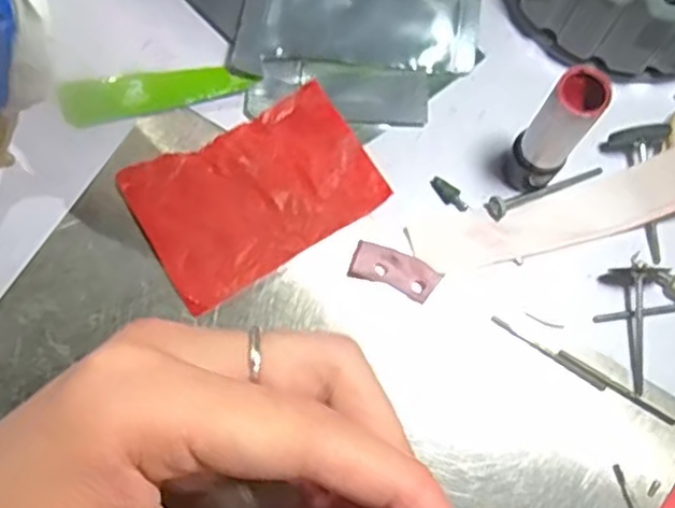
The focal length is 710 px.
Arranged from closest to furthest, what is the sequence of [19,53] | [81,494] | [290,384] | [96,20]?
[81,494]
[290,384]
[19,53]
[96,20]

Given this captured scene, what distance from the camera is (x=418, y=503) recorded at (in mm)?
157

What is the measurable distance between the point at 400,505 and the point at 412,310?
97 millimetres

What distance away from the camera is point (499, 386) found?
240 millimetres

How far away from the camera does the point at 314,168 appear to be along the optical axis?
258 mm

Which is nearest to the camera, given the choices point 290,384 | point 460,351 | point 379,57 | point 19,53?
point 290,384

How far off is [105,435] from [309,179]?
134mm

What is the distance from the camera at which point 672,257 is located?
0.258m

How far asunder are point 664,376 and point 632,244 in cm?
4.7

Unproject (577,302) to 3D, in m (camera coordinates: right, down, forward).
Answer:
(0.085, 0.017, 0.249)

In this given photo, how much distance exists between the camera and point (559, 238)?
254 millimetres

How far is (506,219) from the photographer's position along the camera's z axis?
254mm

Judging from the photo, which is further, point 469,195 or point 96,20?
point 96,20

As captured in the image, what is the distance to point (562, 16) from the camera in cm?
25.5

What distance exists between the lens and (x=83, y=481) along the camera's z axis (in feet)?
0.480

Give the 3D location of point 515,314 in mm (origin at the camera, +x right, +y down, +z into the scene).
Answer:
(62, 21, 246)

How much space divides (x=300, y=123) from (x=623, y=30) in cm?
11.9

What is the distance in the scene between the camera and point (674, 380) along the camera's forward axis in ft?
0.789

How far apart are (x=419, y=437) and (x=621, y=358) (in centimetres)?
7.5

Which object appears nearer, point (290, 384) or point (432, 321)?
point (290, 384)

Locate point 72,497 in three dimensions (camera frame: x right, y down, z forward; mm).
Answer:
(-55, 50, 146)
